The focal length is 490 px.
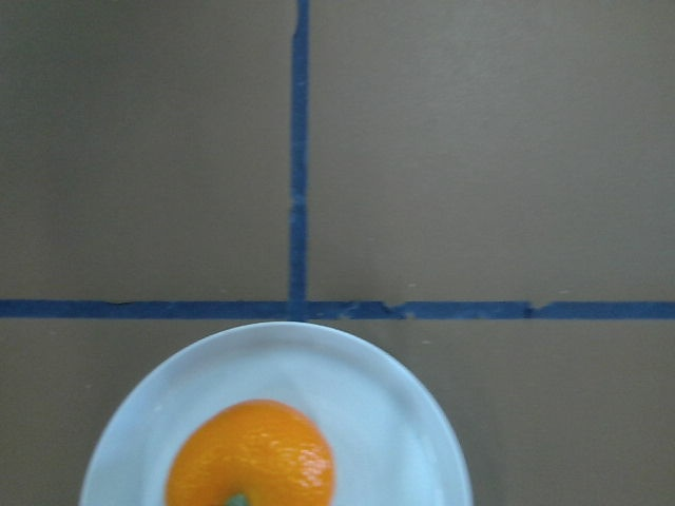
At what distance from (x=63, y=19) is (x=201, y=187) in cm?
13.5

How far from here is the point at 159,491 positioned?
0.814 ft

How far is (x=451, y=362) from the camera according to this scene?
0.264 m

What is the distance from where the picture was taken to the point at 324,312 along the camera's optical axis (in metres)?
0.267

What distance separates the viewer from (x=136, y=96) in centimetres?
28.4

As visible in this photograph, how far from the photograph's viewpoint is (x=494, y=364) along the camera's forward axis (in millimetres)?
264

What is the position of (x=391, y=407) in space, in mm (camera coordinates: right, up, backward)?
(27, -81, -253)

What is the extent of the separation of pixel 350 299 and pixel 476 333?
0.232 feet

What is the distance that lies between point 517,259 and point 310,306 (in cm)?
11.8

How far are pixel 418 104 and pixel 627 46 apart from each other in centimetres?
13.2

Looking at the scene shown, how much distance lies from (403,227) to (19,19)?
0.261m

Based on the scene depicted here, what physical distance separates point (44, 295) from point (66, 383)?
0.049 metres

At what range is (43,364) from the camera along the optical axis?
262mm

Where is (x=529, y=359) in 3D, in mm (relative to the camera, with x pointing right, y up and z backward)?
(104, -59, -264)

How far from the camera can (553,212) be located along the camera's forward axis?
276 mm

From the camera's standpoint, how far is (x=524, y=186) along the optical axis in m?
0.278

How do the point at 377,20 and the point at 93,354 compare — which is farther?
the point at 377,20

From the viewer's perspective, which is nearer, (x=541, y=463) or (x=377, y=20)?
(x=541, y=463)

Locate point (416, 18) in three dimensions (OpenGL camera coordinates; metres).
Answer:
(0.046, 0.140, -0.292)

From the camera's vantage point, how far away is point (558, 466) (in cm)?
25.6

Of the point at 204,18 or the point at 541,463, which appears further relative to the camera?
the point at 204,18
